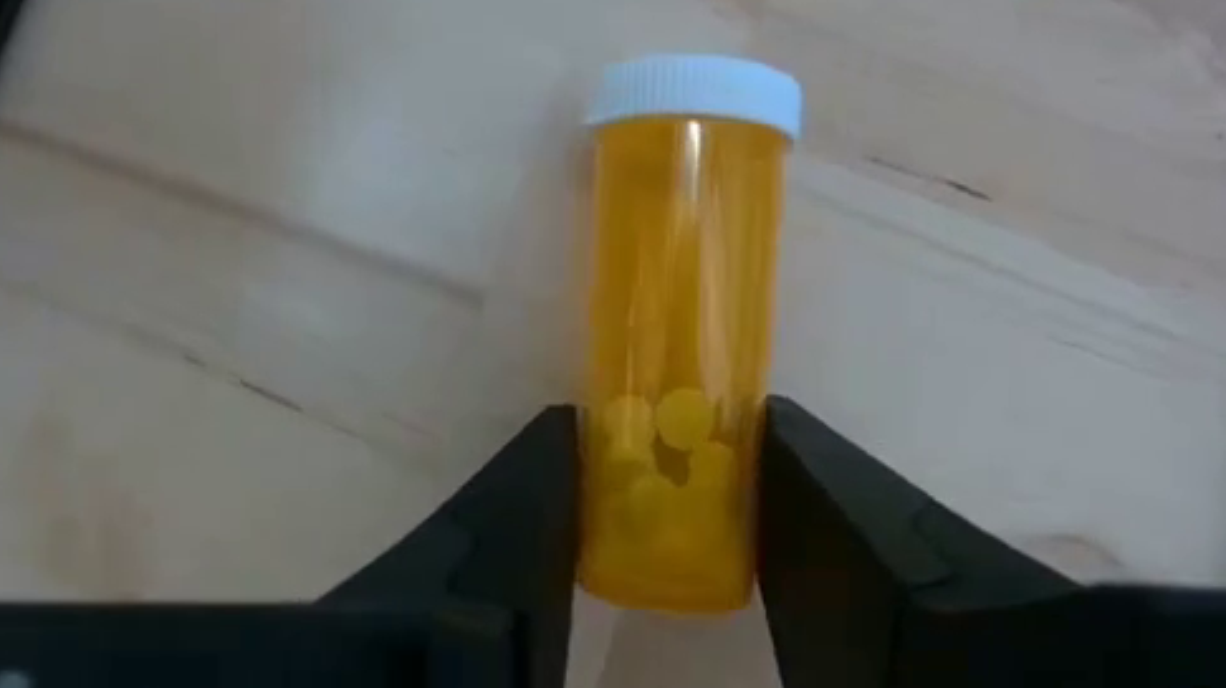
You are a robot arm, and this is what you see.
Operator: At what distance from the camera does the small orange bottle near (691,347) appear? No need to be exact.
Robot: The depth is 4 inches.
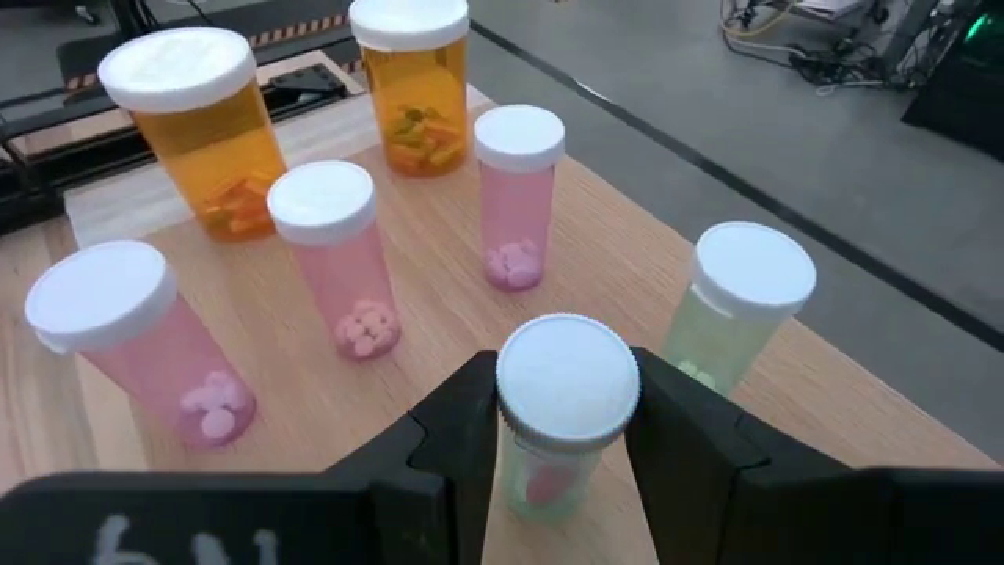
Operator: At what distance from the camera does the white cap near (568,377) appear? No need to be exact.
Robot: The depth is 4 inches.
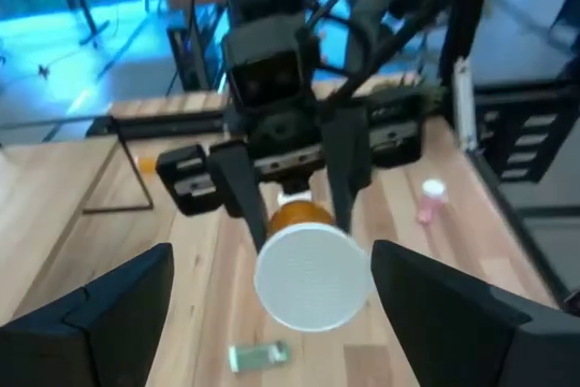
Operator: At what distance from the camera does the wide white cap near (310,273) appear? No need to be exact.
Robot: The depth is 5 inches.
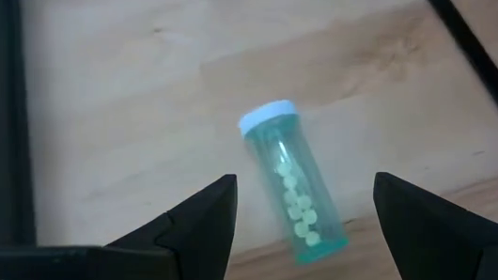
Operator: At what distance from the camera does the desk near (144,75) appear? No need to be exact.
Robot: The depth is 6 inches.
